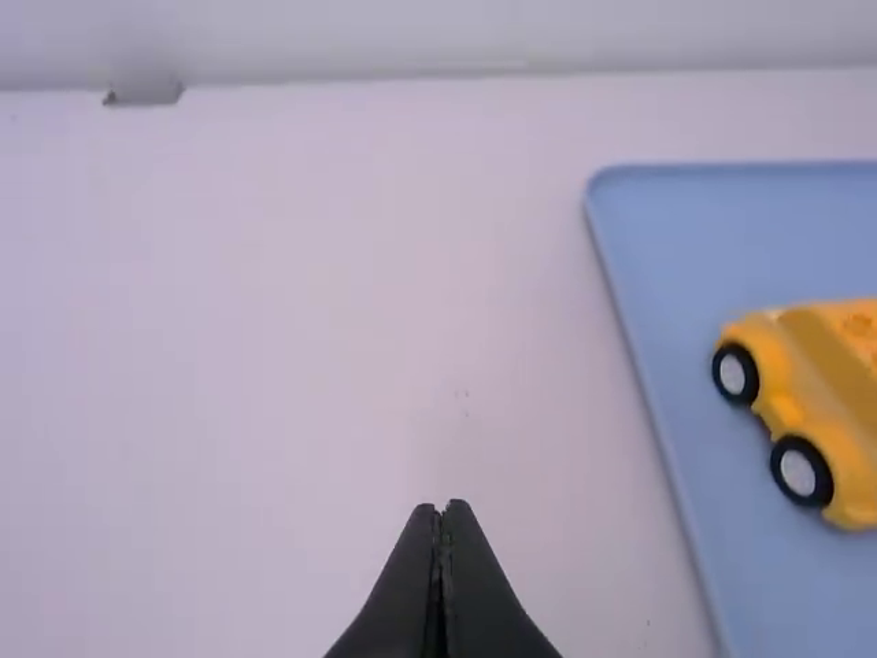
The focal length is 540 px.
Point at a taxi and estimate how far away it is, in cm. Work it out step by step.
Pixel: (809, 413)
Opposite edges: (794, 306), (794, 501)
Apparent size = 501 − 306 = 195 px
Actual size ≈ 7.7 cm
Depth = focal length × actual size ÷ apparent size = 540 × 7.7 ÷ 195 = 21.3 cm
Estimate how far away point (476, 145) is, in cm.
40.0
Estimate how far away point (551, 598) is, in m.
0.196
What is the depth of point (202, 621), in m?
0.193
